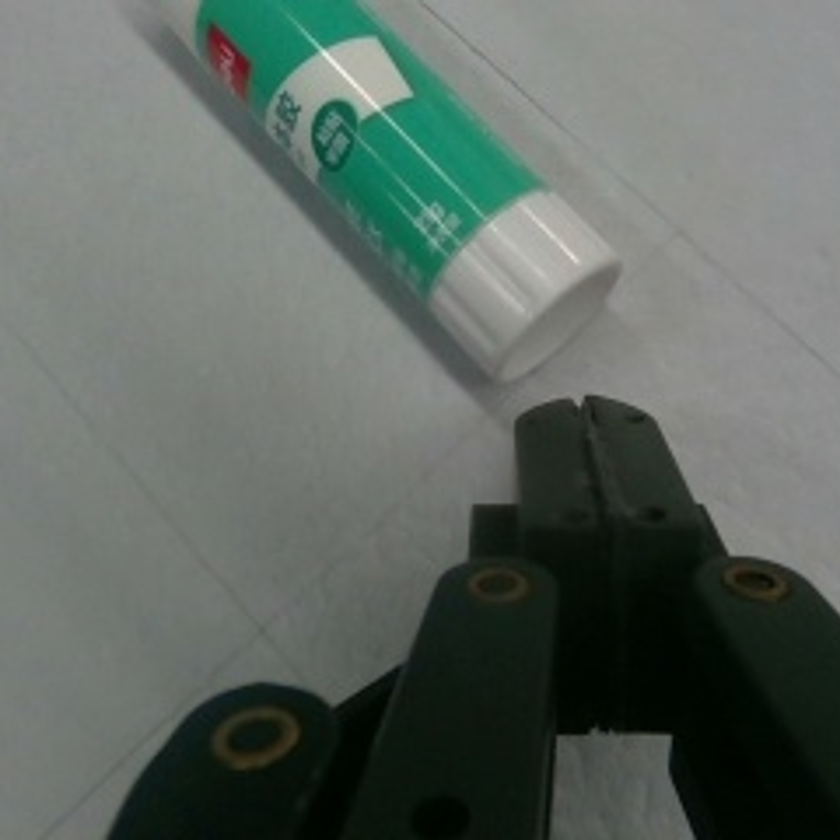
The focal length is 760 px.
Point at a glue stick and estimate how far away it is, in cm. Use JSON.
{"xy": [383, 166], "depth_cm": 10.5}
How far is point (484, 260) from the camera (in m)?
0.101
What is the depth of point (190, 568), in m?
0.123
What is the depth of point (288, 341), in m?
0.127
